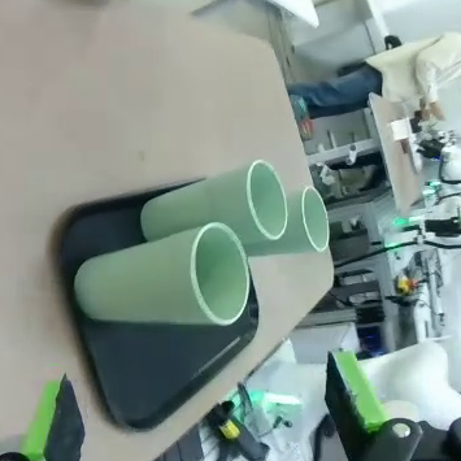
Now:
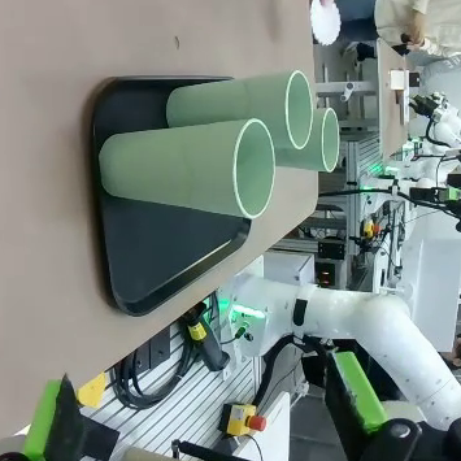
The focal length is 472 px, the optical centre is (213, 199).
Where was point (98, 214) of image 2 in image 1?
[83, 343]
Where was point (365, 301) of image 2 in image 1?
[398, 366]
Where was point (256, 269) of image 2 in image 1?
[284, 355]
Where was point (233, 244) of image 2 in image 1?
[242, 341]
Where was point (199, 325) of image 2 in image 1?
[230, 423]
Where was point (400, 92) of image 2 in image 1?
[406, 141]
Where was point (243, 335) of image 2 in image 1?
[281, 423]
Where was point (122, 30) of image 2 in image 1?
[79, 156]
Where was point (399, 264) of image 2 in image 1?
[441, 311]
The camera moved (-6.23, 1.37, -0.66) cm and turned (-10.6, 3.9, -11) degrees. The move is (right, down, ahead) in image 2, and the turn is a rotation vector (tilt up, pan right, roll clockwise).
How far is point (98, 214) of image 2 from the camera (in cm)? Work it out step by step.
Match in image 1: (83, 343)
Lens distortion: too large to triangulate
Estimated depth: about 46.5 cm
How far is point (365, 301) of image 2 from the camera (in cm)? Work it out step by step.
Match in image 1: (398, 366)
Lens distortion: too large to triangulate
Estimated depth: about 93.2 cm
